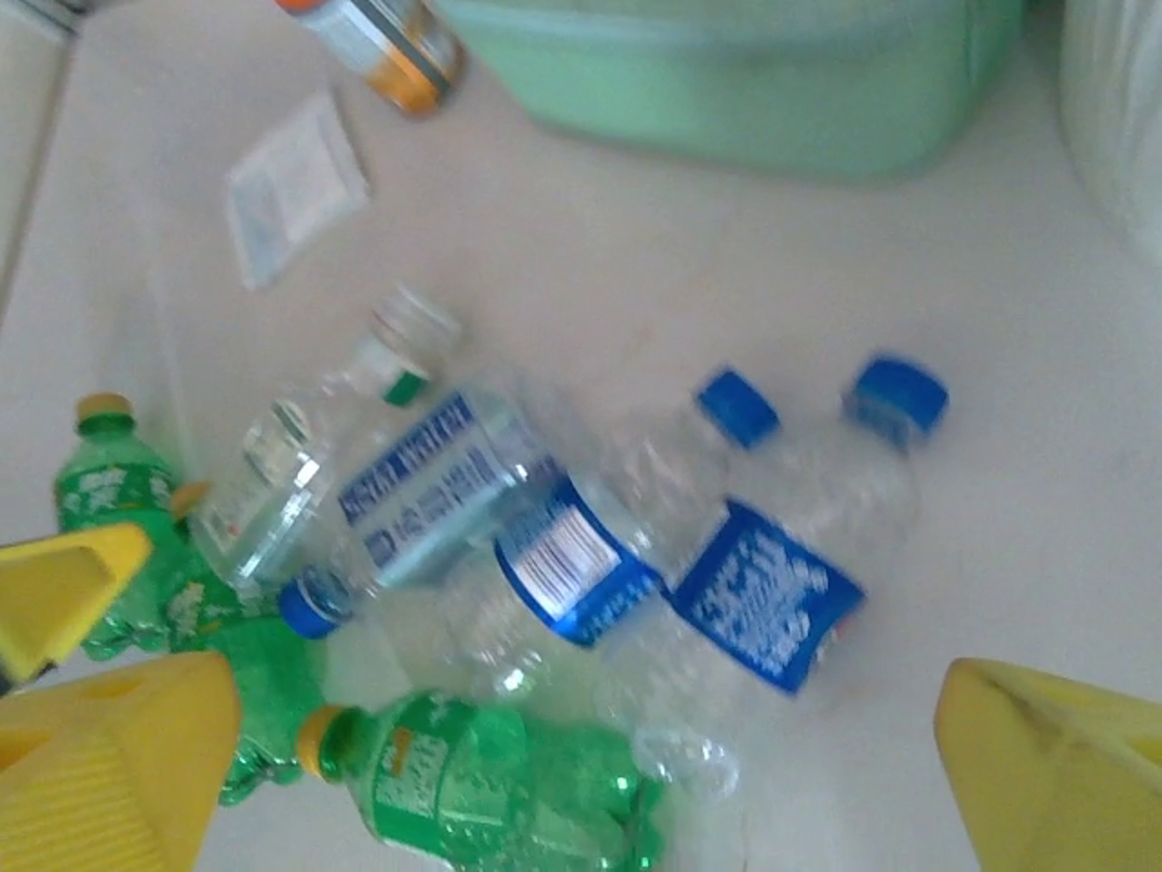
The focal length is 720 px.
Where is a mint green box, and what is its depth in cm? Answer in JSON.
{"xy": [848, 89], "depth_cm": 23.2}
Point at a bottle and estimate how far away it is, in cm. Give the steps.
Pixel: (821, 500)
Edges: (640, 762), (925, 372)
Span in the image = sqrt((925 - 640)^2 + (762 - 372)^2) = 483 px
Physical span ≈ 15.5 cm
Distance = focal length * physical span / span in the image = 720 * 15.5 / 483 = 23.1 cm
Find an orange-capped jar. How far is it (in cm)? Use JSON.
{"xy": [389, 40], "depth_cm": 35.7}
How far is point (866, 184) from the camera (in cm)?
28.4
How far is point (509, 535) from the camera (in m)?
0.270
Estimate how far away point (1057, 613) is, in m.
0.230
